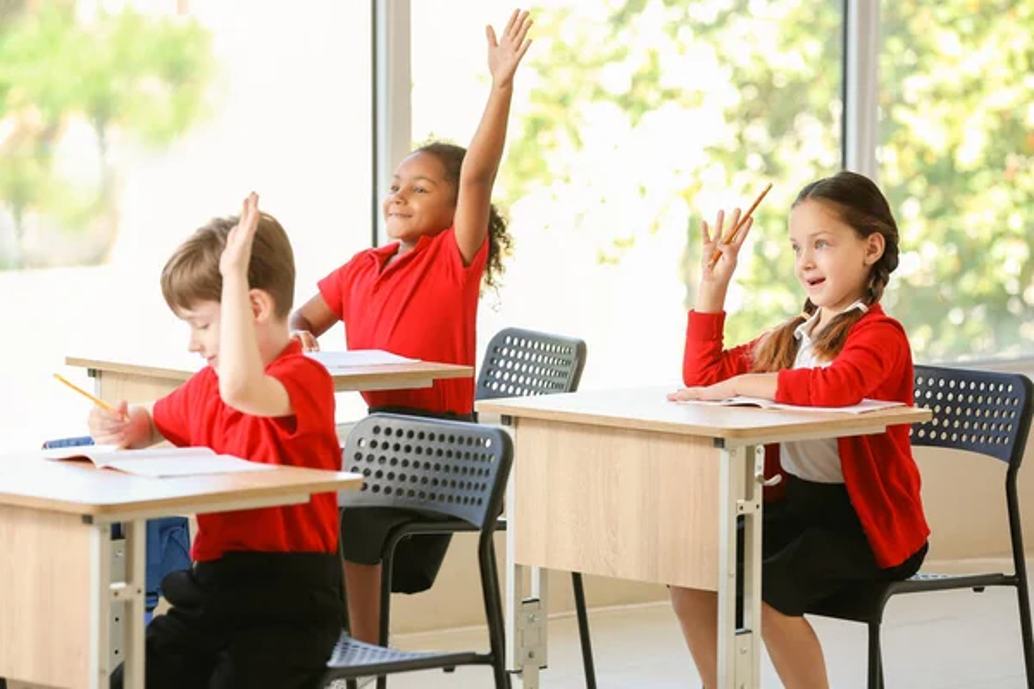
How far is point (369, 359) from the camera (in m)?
5.902
